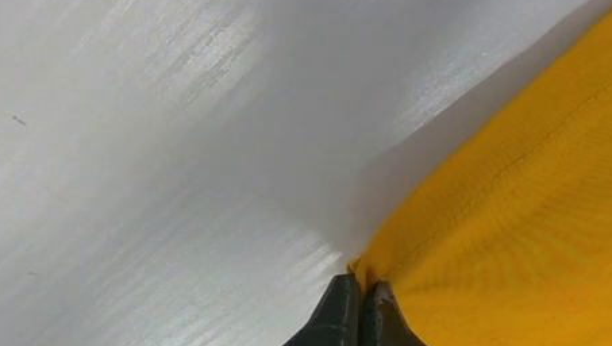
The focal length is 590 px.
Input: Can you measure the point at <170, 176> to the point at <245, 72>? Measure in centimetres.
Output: 3.3 cm
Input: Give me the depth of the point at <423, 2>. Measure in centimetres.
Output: 12.9 cm
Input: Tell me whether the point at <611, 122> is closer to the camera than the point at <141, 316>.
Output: yes
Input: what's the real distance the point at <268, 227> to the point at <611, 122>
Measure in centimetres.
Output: 8.9 cm
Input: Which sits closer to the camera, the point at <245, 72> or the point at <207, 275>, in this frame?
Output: the point at <245, 72>
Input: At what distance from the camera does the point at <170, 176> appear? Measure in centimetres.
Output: 15.0 cm
